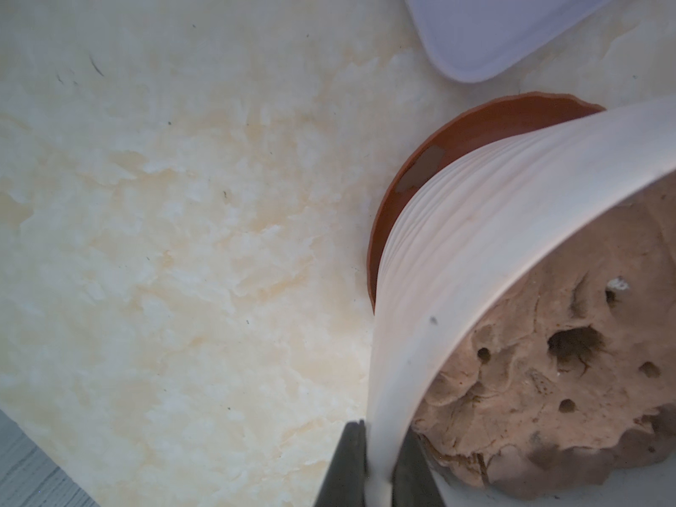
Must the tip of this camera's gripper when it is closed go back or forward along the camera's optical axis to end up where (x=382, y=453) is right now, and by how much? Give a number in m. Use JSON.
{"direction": "back", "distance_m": 0.027}

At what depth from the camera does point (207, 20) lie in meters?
0.188

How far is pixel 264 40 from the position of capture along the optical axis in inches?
7.40

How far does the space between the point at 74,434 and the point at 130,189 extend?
26.3 centimetres

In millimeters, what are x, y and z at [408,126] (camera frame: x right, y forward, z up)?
(49, 193, 81)

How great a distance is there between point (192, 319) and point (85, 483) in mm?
254

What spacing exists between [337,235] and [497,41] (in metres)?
0.156

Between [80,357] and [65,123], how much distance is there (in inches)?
7.45

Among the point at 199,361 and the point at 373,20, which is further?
the point at 199,361

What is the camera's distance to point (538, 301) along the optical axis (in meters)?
0.101

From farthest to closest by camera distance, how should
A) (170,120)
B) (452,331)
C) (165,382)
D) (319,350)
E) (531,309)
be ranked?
(165,382) → (319,350) → (170,120) → (531,309) → (452,331)

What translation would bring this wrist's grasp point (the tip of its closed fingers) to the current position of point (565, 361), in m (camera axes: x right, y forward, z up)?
(0.089, 0.019, 0.009)

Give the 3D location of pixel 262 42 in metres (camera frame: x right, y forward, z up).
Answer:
(-0.046, 0.188, 0.124)

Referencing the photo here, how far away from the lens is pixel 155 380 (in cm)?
28.1

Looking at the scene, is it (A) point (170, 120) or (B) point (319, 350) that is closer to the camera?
(A) point (170, 120)

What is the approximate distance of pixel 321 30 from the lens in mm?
182

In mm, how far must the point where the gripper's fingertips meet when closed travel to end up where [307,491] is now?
303

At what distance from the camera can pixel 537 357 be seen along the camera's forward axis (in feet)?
0.359

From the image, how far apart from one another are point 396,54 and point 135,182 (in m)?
0.201

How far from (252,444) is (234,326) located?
13.4 centimetres

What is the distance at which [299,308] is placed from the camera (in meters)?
0.244

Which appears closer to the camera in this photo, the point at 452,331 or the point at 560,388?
the point at 452,331

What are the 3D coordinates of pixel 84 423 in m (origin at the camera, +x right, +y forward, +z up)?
(-0.253, 0.306, -0.161)

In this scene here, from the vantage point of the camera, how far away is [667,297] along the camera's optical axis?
0.299ft

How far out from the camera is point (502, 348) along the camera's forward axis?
10.9cm

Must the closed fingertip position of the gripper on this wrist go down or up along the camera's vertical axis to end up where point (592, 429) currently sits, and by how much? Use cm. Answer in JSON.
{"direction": "down", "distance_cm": 2.3}

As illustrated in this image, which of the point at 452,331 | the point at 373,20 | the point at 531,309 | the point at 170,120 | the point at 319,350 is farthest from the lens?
the point at 319,350
